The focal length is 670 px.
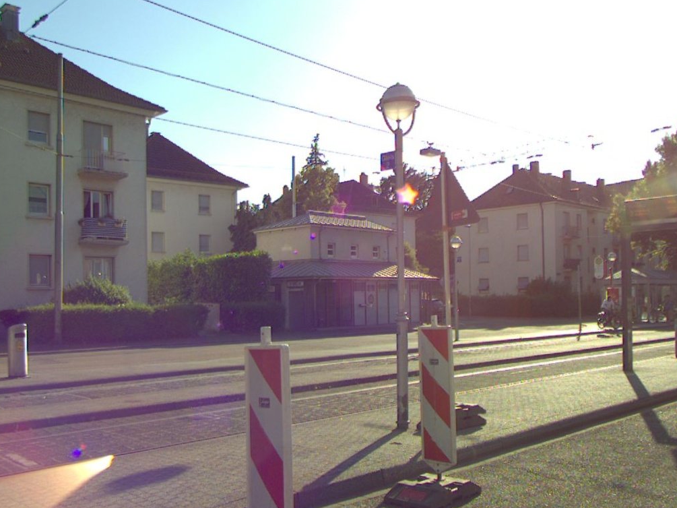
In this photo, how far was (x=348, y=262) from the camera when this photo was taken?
121 feet

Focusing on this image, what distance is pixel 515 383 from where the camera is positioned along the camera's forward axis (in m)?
11.4

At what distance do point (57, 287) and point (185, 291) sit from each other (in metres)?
11.5

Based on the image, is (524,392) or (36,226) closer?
(524,392)

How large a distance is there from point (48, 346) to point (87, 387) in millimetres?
10890

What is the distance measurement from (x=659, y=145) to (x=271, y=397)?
54241mm

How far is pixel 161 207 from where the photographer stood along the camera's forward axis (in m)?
47.4

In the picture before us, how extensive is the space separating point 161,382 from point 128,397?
295 centimetres

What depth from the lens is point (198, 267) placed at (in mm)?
33351

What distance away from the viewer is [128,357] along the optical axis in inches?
694

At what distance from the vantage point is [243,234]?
48303 mm

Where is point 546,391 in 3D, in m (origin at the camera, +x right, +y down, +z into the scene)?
(3.02, 1.96, 10.30)

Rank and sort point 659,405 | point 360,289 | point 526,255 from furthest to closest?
point 526,255, point 360,289, point 659,405

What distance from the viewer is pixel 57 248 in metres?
22.6

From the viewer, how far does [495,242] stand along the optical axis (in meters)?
67.6

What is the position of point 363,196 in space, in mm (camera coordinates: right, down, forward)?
(2638, -6244, 77548)

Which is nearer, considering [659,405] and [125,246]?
[659,405]

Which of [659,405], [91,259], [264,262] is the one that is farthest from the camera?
[264,262]

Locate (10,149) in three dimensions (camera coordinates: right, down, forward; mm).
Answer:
(-13236, -4130, 25709)

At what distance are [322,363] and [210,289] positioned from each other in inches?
679

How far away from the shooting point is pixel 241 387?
35.8ft

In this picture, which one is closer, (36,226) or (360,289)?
(36,226)

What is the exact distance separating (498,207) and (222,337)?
46.6 m
